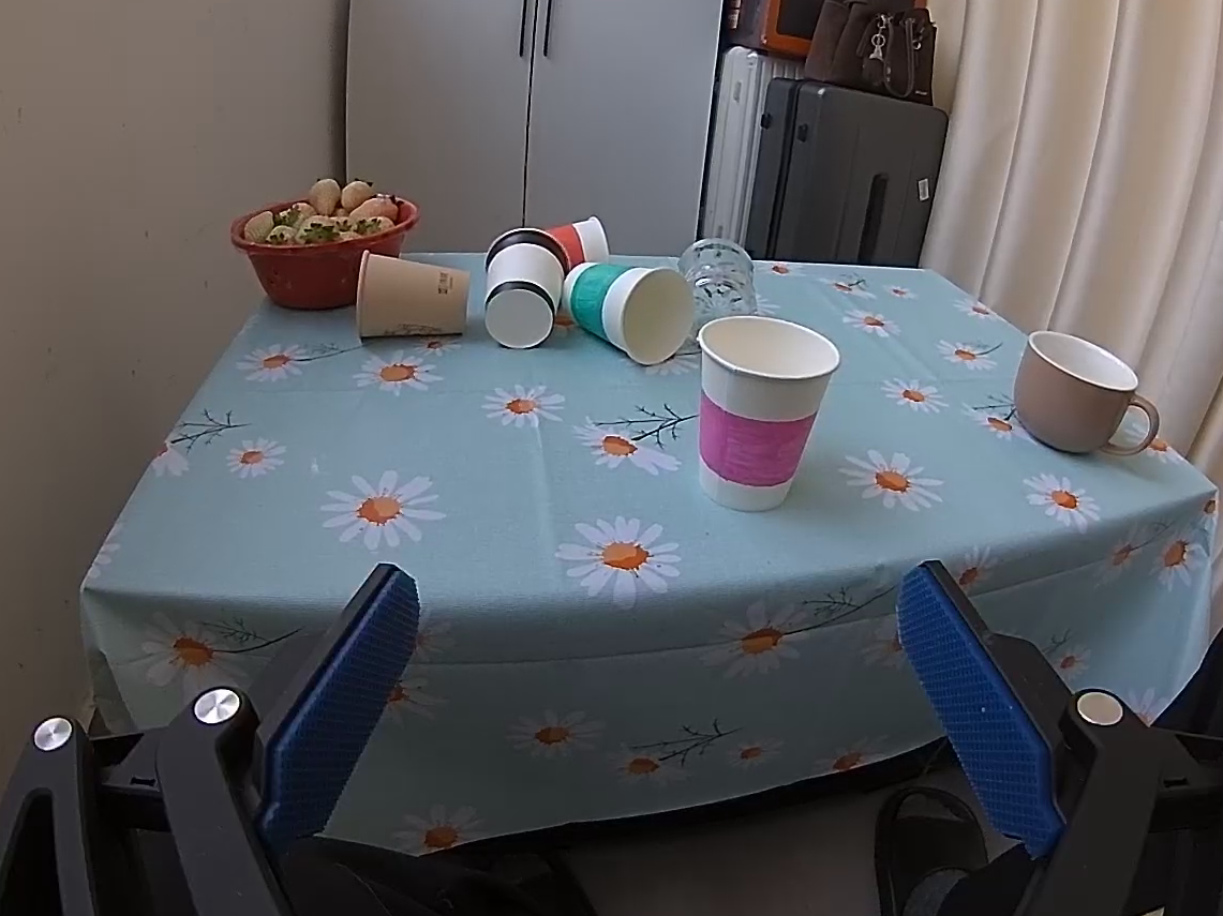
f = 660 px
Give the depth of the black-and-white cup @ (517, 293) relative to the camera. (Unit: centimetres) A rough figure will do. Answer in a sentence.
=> The distance between the lens and the black-and-white cup @ (517, 293) is 48 centimetres.
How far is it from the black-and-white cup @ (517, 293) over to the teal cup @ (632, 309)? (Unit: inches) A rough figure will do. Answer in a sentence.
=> As the crow flies, the black-and-white cup @ (517, 293) to the teal cup @ (632, 309) is 3 inches.
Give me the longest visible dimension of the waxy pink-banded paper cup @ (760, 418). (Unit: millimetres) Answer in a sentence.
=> The longest measurement of the waxy pink-banded paper cup @ (760, 418) is around 106 millimetres.
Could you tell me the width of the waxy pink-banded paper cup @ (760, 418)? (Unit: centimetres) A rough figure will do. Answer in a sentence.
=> A gripper closing on the waxy pink-banded paper cup @ (760, 418) needs an opening of about 6 centimetres.
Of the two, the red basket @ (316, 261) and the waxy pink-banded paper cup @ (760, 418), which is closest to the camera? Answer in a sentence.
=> Of the red basket @ (316, 261) and the waxy pink-banded paper cup @ (760, 418), nearest the camera position is the waxy pink-banded paper cup.
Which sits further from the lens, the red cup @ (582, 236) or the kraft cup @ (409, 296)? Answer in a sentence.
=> Of the kraft cup @ (409, 296) and the red cup @ (582, 236), the camera is farther from the red cup.
